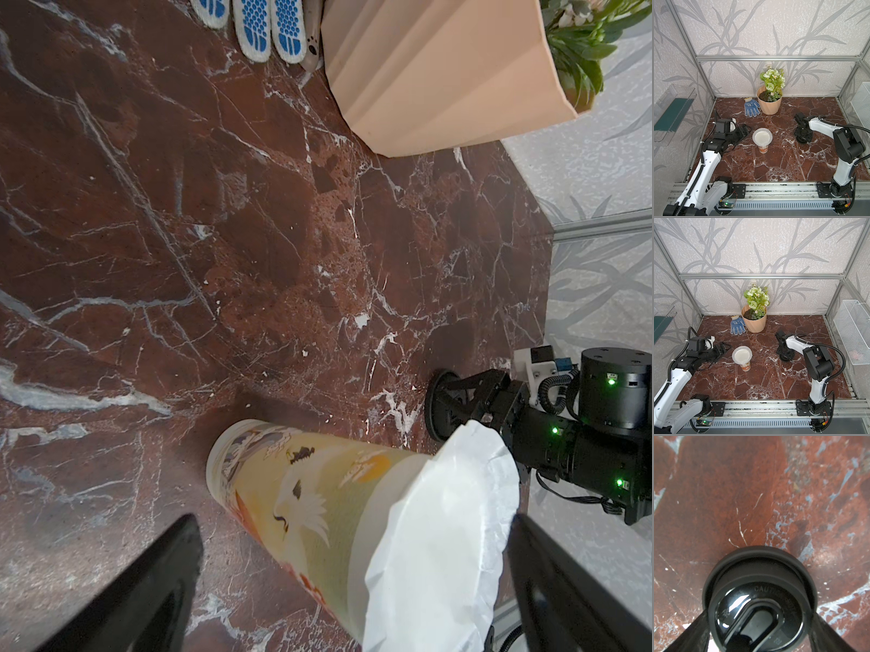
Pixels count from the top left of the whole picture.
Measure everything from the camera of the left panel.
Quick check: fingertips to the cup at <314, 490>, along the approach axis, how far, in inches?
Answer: Approx. 2.4 inches.
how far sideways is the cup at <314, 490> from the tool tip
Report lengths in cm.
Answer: About 1.9 centimetres to the left.
